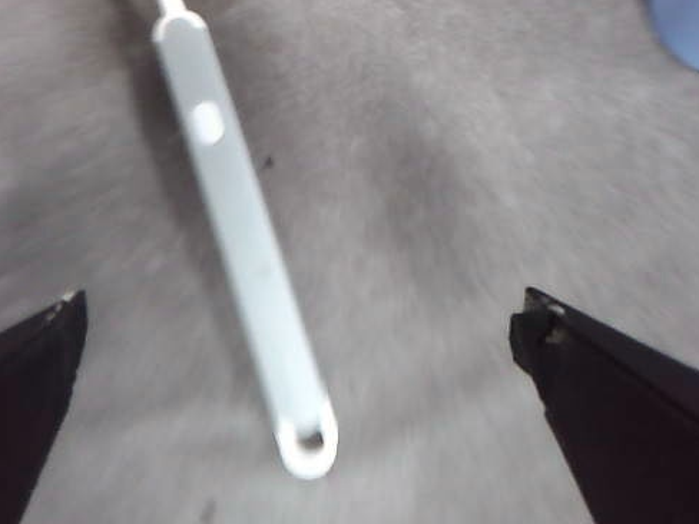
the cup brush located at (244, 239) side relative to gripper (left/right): Left.
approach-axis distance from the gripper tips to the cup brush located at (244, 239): 93 millimeters.
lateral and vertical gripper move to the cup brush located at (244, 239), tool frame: Left by 21 millimeters / down by 28 millimeters.
